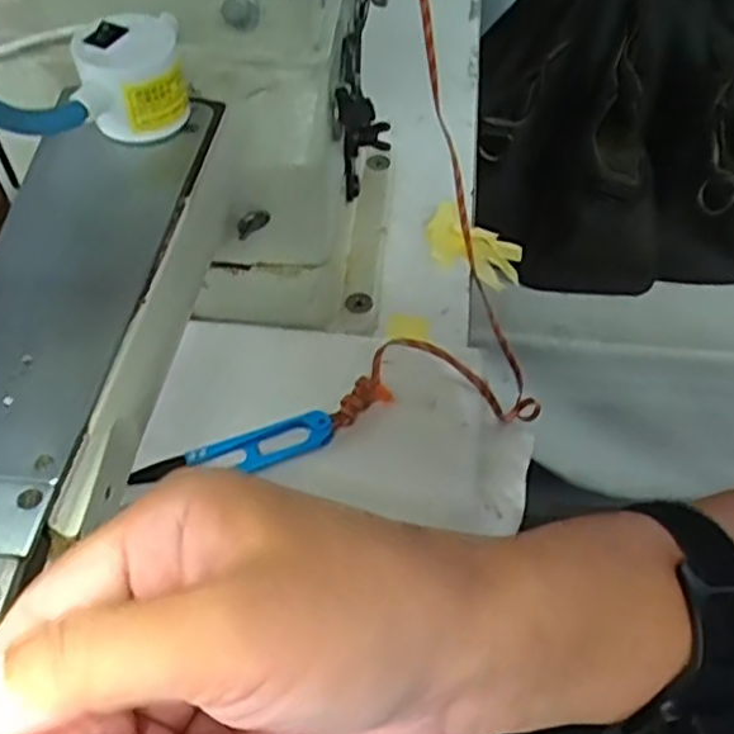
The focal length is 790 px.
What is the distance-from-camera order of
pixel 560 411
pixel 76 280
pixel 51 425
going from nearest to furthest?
1. pixel 51 425
2. pixel 76 280
3. pixel 560 411

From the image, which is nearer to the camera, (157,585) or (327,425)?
(157,585)

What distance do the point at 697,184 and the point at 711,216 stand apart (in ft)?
0.104

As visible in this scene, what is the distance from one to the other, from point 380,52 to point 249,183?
0.246m

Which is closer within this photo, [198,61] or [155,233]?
[155,233]

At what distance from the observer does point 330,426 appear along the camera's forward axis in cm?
37.1

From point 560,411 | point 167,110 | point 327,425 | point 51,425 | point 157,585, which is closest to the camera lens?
point 157,585

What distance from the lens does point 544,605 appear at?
0.653ft

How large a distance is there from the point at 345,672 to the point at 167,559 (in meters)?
0.052

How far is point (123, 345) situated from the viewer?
0.248 m

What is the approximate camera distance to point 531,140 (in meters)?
0.593

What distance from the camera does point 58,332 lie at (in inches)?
9.70

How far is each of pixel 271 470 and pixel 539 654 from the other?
0.619ft

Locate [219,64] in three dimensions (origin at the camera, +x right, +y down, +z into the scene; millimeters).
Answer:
(-59, -123, 325)

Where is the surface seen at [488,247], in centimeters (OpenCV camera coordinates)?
(7.6, -7.4, 48.7)

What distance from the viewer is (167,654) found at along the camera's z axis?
16.4 cm

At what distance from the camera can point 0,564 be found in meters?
0.201

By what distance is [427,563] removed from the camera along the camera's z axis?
0.624 ft

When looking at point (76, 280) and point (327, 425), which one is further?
point (327, 425)

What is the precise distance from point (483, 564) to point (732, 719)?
0.330 ft

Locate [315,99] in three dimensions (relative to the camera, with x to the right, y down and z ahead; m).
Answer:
(-0.021, -0.110, 0.329)

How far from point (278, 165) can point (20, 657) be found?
22.2cm

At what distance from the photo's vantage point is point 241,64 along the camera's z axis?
32.5cm
